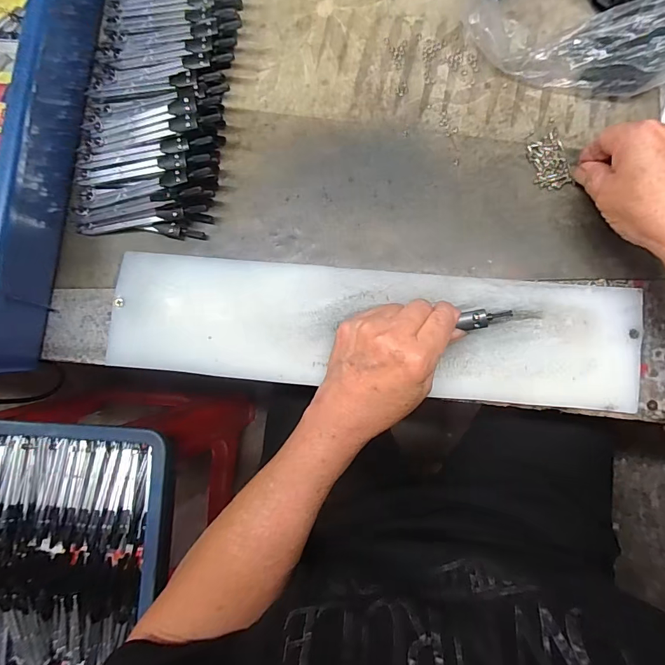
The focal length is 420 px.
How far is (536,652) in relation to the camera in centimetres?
20.0

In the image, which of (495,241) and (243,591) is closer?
(243,591)

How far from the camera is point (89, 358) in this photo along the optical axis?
337mm

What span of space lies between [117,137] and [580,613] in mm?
433

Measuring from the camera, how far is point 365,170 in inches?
13.59

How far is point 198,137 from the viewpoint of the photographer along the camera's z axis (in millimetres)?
324

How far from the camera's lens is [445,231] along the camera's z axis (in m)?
0.335

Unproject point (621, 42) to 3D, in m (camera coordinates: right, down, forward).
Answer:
(0.212, -0.213, 0.307)

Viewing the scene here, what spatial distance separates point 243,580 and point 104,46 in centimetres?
42.8

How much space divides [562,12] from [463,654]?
0.462 metres

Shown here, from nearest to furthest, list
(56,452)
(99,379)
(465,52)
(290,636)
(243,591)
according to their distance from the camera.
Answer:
1. (290,636)
2. (243,591)
3. (465,52)
4. (56,452)
5. (99,379)

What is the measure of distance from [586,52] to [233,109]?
0.281 m

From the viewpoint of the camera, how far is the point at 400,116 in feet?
1.138

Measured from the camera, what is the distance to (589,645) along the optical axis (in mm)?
197

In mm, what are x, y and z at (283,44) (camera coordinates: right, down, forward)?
(-42, -246, 358)

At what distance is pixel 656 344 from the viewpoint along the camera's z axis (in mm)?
317

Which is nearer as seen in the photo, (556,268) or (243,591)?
(243,591)

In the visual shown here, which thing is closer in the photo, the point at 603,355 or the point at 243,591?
the point at 243,591

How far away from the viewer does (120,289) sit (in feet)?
1.103

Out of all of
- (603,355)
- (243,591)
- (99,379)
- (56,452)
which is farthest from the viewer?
(99,379)

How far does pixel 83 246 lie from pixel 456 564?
1.194 ft

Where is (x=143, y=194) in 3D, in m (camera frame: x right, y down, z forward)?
(-0.147, -0.108, 0.328)

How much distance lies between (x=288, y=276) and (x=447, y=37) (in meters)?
0.241
